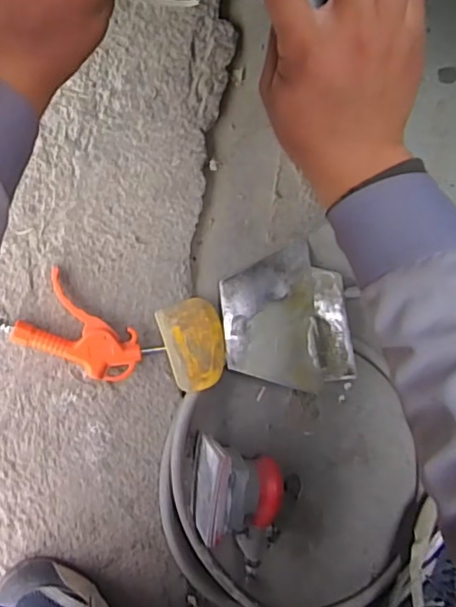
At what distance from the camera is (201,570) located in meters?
0.656

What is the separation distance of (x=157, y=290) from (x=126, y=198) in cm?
11.0

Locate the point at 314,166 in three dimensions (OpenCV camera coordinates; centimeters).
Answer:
(5.3, -8.5, 33.9)

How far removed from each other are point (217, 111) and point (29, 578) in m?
0.548

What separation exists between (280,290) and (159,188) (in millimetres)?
182

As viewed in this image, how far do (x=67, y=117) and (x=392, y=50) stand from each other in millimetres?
385

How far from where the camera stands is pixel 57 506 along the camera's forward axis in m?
0.634

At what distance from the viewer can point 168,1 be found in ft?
1.934

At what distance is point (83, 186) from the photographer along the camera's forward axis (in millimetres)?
596

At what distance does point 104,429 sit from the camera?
0.636m

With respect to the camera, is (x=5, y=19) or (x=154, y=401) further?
(x=154, y=401)

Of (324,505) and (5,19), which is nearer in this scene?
(5,19)

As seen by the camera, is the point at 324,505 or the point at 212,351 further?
the point at 324,505

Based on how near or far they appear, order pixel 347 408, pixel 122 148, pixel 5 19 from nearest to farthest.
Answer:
1. pixel 5 19
2. pixel 122 148
3. pixel 347 408

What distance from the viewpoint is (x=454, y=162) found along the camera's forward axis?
2.206 feet

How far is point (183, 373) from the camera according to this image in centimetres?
61.4

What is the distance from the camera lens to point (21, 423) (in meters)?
0.616

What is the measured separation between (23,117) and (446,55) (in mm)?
550

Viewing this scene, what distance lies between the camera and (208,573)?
2.125ft

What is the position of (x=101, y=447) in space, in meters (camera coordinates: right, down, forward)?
(-0.144, 0.164, 0.637)

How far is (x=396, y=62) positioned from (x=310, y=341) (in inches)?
14.76

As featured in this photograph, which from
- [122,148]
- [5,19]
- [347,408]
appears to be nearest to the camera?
[5,19]

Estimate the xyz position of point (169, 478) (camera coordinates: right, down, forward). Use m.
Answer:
(-0.067, 0.198, 0.638)
